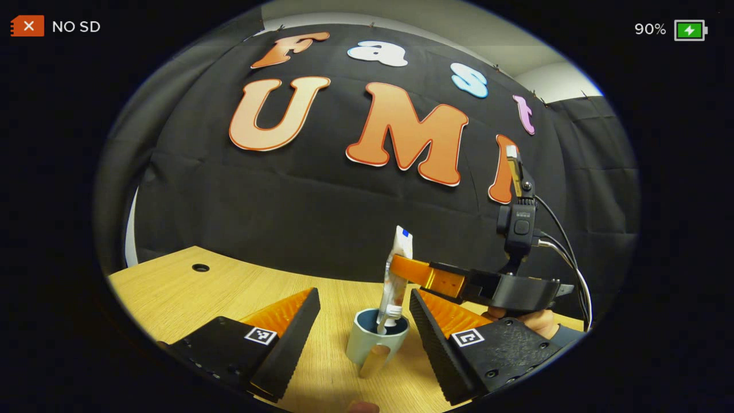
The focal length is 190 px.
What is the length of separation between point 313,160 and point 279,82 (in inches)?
14.01

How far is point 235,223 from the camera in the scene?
0.455 meters

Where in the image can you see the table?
[188, 292]

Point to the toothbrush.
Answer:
(390, 314)

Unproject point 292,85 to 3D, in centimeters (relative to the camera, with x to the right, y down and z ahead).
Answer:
(-23.2, -44.9, 41.3)

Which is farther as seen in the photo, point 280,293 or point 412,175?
point 412,175

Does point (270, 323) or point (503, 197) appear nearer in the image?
point (270, 323)

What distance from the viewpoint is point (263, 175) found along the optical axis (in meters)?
0.450

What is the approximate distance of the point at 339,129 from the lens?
462 millimetres

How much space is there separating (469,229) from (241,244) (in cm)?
77.3

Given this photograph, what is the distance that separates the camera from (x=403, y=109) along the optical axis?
1.555 feet

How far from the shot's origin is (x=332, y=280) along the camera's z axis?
1.740 feet

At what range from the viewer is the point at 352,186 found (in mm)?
495

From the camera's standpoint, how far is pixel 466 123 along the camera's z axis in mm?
514

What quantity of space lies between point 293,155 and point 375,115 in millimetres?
268

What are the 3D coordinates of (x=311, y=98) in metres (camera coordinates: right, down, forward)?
(-0.162, -0.379, 0.432)

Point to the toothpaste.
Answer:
(394, 292)

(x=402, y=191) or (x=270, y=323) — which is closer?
(x=270, y=323)

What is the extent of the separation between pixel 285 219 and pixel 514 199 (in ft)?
2.856

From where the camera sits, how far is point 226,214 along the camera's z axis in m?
0.446

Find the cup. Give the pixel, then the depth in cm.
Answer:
(375, 339), 18.1 cm
